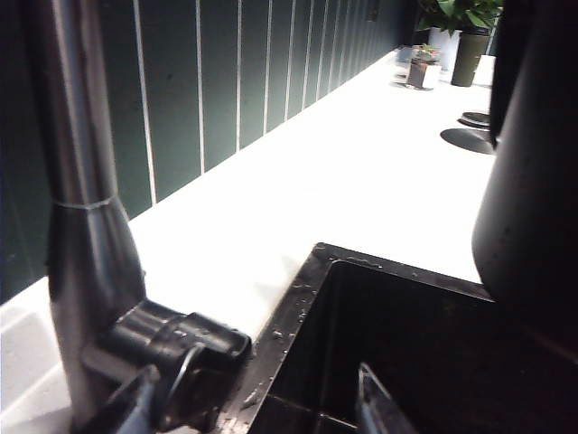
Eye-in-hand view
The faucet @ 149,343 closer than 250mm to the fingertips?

yes

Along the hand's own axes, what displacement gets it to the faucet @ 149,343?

55mm left, 55mm down, 65mm forward

